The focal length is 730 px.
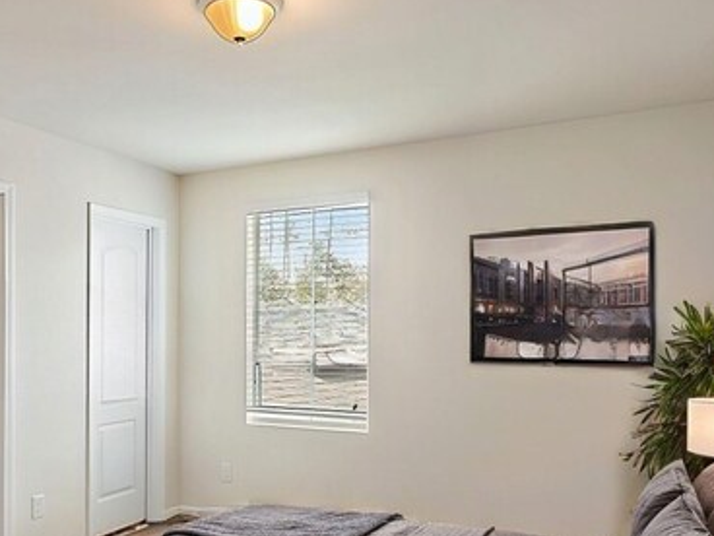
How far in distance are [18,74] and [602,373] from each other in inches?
136

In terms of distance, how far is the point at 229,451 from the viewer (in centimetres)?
522

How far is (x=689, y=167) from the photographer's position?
4215mm

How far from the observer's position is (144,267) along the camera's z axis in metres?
5.28

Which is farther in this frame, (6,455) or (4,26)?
(6,455)

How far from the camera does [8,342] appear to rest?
3955 millimetres

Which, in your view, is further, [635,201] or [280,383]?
[280,383]

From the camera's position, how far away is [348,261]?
5038mm

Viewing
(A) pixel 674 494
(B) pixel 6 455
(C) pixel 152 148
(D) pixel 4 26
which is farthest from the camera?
(C) pixel 152 148

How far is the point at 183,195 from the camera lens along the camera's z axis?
5552 mm

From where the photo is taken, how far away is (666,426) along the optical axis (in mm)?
3843

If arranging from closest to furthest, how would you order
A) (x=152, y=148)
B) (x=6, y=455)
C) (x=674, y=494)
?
1. (x=674, y=494)
2. (x=6, y=455)
3. (x=152, y=148)

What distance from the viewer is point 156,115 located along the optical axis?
161 inches

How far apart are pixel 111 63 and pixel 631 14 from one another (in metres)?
2.18

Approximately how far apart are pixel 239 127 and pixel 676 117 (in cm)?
240

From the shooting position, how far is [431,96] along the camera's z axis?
393 centimetres

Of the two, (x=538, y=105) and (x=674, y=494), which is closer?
(x=674, y=494)

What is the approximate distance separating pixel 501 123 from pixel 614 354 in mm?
1463

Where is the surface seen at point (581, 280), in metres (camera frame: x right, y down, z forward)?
(1.26, 0.08, 4.37)

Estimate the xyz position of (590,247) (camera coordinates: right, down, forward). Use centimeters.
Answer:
(131, -10, 437)

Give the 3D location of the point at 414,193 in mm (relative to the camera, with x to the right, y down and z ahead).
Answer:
(353, -468, 4822)

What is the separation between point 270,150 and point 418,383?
1808 mm

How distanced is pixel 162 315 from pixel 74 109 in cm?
181
